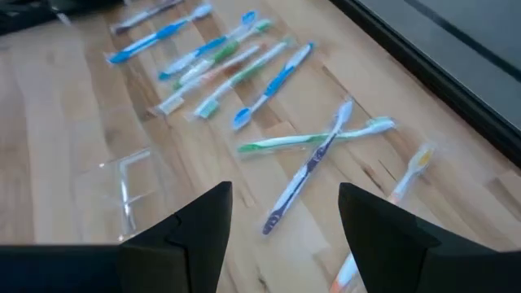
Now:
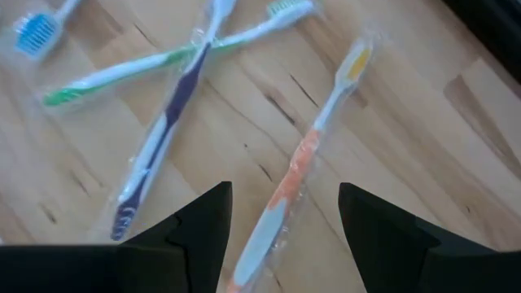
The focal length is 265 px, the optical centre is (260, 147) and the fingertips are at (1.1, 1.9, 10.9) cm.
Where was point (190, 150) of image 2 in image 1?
[314, 193]
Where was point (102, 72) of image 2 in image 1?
[268, 140]
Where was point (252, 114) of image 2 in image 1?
[354, 178]
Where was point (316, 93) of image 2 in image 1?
[394, 172]
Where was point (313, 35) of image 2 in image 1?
[393, 140]
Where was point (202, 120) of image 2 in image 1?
[324, 177]
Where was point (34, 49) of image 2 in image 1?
[238, 124]
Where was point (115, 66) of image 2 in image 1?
[275, 138]
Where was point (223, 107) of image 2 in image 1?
[336, 171]
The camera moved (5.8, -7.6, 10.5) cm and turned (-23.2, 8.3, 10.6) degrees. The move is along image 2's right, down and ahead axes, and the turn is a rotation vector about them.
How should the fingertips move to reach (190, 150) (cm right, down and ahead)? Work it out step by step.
Same point in image 1: (314, 193)
Lens distortion: small
With the camera's turn undone = (314, 193) rotated by (23.2, -8.3, -10.6) degrees = (273, 77)
Shift in x = 273 − 190 = 83 px
Pixels from centre = 273 − 260 = 13 px
Depth = (focal length × move right − pixels from centre × move ahead) / shift = (265 × 5.8 − 13 × 10.5) / 83 = (1537 − 136.5) / 83 = 1400.5 / 83 = 16.9 cm
Right of the camera = (x − centre x) × depth / focal length = (190 − 260) × 16.9 / 265 = -4.5 cm
Down from the camera = (y − centre y) × depth / focal length = (150 − 147) × 16.9 / 265 = 0.2 cm
Offset = (right, down, depth) − fingertips = (-4.5, 0.2, 16.9) − (1.1, 1.9, 10.9) = (-5.6, -1.7, 6.0) cm
If I closed now, would that point be between the fingertips? no
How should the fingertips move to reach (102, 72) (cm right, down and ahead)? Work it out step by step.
Same point in image 1: (268, 140)
Lens distortion: small
With the camera's turn undone = (268, 140) rotated by (23.2, -8.3, -10.6) degrees = (216, 27)
Shift in x = 216 − 102 = 114 px
Pixels from centre = 216 − 260 = -44 px
Depth = (focal length × move right − pixels from centre × move ahead) / shift = (265 × 5.8 − (-44) × 10.5) / 114 = (1537 − (-462)) / 114 = 1999 / 114 = 17.5 cm
Right of the camera ≈ -10.6 cm
Down from the camera ≈ -5.0 cm
Offset = (right, down, depth) − fingertips = (-10.6, -5.0, 17.5) − (1.1, 1.9, 10.9) = (-11.7, -6.9, 6.6) cm
If I closed now, would that point be between the fingertips? no
